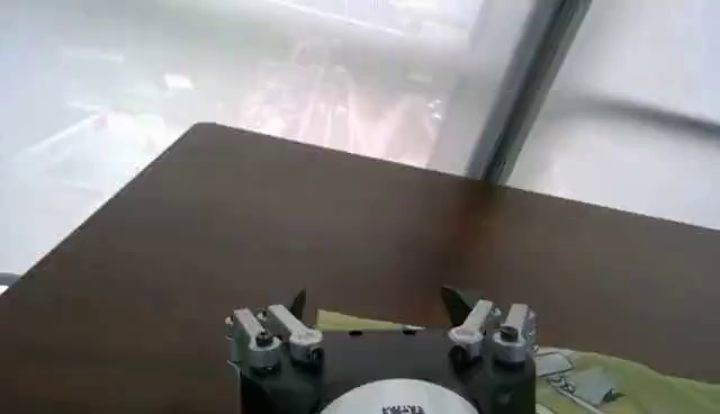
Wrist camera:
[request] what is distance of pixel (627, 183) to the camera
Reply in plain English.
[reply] Pixel (627, 183) lies at roughly 0.815 meters from the camera.
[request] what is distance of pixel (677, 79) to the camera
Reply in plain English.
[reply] Pixel (677, 79) lies at roughly 0.698 meters from the camera.
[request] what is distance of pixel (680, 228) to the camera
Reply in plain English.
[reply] Pixel (680, 228) lies at roughly 0.638 meters from the camera.
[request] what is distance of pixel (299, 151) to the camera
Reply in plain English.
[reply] Pixel (299, 151) lies at roughly 0.572 meters from the camera.
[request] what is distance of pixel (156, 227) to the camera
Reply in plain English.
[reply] Pixel (156, 227) lies at roughly 0.360 meters from the camera.
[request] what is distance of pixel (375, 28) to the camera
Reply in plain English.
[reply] Pixel (375, 28) lies at roughly 0.640 meters from the camera.
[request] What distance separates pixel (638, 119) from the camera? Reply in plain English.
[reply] The range from the camera to pixel (638, 119) is 0.740 meters.
